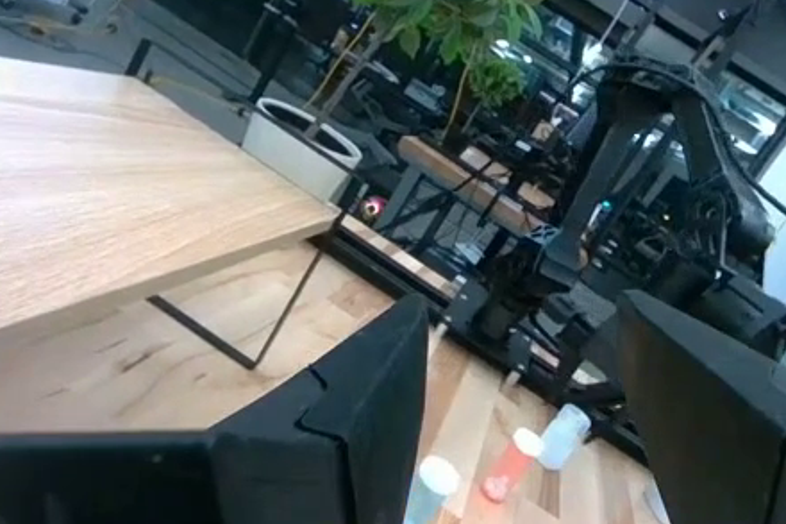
<question>What is the round white cap at x=436, y=471's position relative to the fingertips, in the tool frame in centimetres? A rough figure will do.</question>
<answer>3 cm to the left, 23 cm down, 20 cm forward.</answer>
